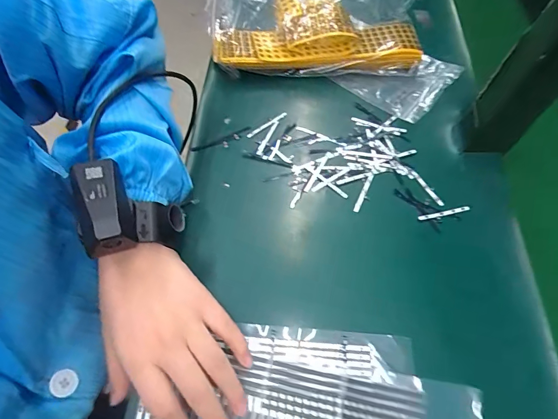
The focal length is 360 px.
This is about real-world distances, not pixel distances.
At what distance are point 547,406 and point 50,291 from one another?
0.41m

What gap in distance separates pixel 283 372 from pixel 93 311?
17.0 cm

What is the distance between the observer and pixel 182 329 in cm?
26.6

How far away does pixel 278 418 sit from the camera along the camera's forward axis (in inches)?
11.09

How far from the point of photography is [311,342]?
311 mm

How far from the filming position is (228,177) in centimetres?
39.0

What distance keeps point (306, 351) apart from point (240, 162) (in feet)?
0.70

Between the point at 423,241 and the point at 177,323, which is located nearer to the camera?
the point at 177,323

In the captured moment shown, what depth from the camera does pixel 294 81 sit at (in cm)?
47.6

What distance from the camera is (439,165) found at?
0.41 meters

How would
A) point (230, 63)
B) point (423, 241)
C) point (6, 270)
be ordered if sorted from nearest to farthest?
point (6, 270) < point (423, 241) < point (230, 63)

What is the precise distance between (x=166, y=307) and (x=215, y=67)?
324 millimetres

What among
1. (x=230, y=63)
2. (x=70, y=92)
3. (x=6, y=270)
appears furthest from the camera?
(x=230, y=63)

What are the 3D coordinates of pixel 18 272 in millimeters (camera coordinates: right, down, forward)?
(-173, 42, 238)

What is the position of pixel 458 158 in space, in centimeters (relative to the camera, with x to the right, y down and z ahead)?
(20.8, -5.9, 41.5)

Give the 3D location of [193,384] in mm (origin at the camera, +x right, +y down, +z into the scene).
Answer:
(-62, 126, 258)

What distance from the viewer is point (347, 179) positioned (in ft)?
1.30

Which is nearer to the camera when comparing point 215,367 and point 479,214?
point 215,367

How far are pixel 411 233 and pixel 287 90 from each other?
0.807 ft

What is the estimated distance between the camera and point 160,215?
0.962 ft

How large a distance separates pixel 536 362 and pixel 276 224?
260 millimetres

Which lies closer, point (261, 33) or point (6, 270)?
point (6, 270)

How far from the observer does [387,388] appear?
0.922 ft
